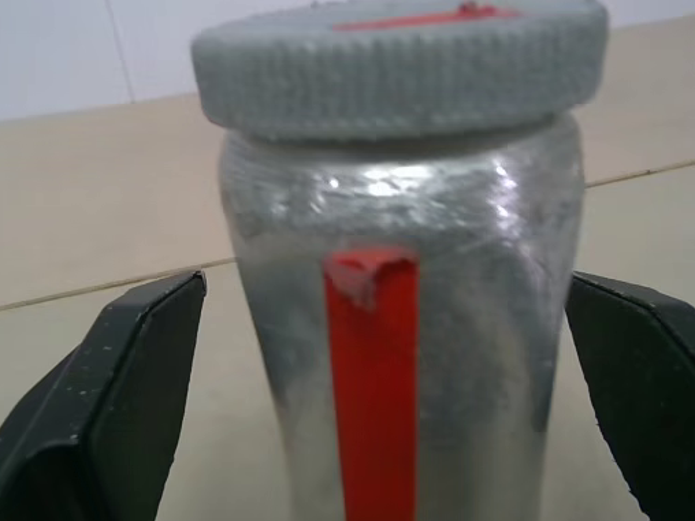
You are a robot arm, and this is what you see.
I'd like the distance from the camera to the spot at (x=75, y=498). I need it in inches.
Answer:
2.3 inches
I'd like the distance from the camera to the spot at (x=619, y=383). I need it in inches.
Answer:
3.1 inches
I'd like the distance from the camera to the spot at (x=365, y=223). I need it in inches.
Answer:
2.2 inches
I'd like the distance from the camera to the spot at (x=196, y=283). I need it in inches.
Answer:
3.7 inches
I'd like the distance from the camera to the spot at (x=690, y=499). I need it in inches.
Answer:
2.6 inches
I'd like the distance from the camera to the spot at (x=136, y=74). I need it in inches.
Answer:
22.0 inches
